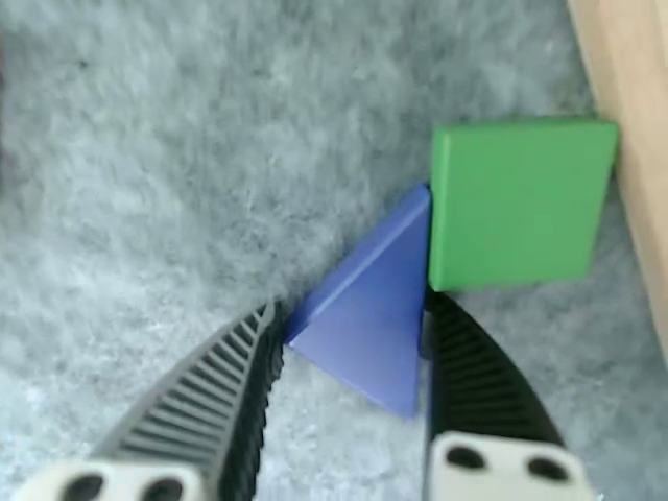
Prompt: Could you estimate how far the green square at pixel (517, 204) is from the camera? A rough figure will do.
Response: 10 cm

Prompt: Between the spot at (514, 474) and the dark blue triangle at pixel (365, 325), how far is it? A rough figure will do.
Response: 5 cm

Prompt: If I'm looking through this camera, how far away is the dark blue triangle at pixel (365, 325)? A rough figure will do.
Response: 11 cm

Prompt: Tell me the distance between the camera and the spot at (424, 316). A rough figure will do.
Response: 12 cm

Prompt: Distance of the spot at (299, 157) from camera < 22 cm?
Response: Yes

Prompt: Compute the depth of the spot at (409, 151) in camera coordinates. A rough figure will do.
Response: 10 cm

